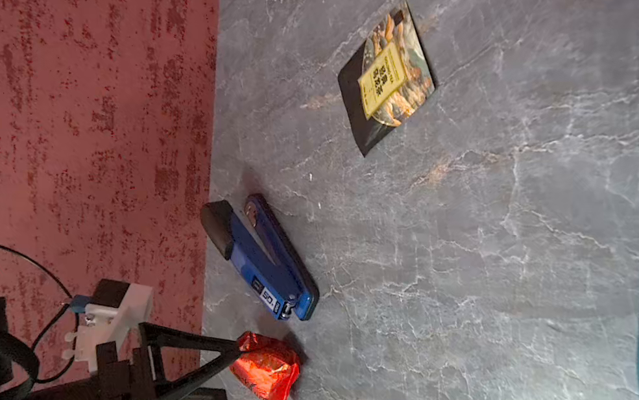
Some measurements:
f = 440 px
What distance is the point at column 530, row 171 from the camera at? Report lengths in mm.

Estimated at 239mm.

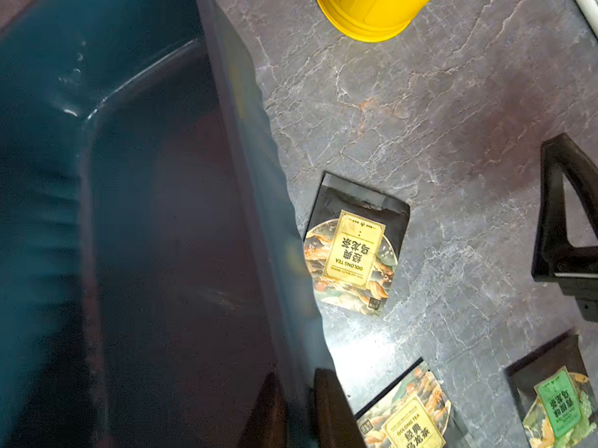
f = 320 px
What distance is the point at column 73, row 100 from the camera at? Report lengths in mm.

Estimated at 195mm.

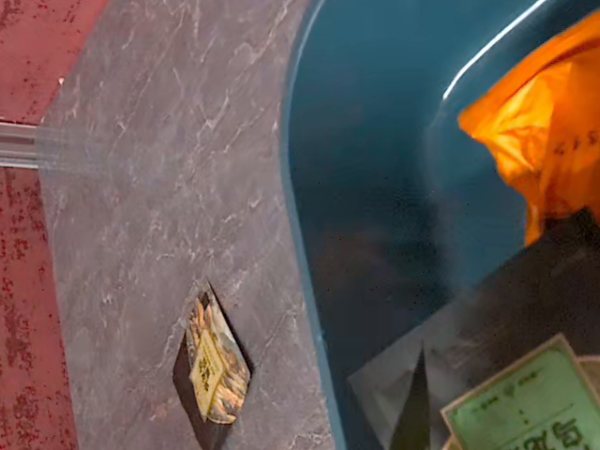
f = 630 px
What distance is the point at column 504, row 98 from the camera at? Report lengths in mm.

Estimated at 190mm.

